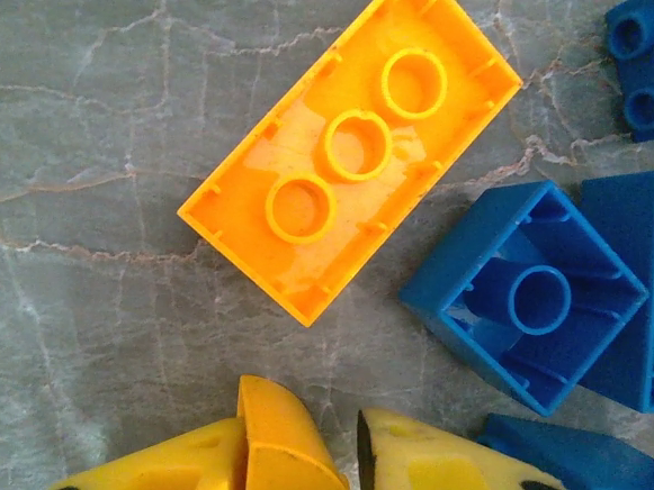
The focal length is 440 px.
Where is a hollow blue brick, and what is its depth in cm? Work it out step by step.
Position in the image: (495, 295)
Endpoints: (455, 226), (601, 352)
Size in the image = sqrt((601 - 455)^2 + (352 - 226)^2) = 193 px
Actual size: about 3.6 cm
Distance from the camera = focal length * actual size / size in the image = 440 * 3.6 / 193 = 8.2 cm
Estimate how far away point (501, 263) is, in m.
0.086
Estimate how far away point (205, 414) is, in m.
0.094
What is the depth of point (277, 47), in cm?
9.0
